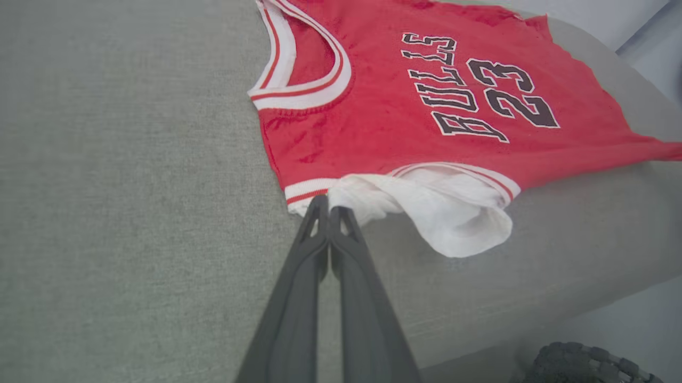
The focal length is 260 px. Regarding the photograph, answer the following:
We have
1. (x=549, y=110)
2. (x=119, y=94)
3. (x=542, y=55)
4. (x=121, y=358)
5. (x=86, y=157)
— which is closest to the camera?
(x=121, y=358)

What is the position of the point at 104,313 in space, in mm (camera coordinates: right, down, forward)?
(-127, 70, 132)

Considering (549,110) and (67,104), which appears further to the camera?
(549,110)

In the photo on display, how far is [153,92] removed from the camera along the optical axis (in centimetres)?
19.4

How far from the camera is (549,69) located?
1.084 ft

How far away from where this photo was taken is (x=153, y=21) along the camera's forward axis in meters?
0.24

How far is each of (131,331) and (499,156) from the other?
0.29 metres

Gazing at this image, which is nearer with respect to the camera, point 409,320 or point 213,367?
point 213,367

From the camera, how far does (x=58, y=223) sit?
0.14 meters

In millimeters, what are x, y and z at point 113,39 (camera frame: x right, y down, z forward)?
(-202, -127, 218)

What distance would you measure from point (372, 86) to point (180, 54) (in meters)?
0.17

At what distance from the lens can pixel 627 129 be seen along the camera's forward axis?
28.9 centimetres

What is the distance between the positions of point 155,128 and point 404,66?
9.12 inches

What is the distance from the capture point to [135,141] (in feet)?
0.57

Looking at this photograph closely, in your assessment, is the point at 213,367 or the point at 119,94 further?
the point at 119,94

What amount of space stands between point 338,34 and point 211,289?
10.41 inches

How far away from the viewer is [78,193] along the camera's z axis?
152 millimetres

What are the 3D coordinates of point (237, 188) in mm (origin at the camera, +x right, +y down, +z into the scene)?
(-69, 4, 174)

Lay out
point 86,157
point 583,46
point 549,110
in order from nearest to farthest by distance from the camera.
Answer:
1. point 86,157
2. point 549,110
3. point 583,46

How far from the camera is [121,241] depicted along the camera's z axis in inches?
5.78

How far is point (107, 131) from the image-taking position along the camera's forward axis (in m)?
0.17

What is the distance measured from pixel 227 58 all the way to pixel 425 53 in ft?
0.68

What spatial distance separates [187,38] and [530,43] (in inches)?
17.33
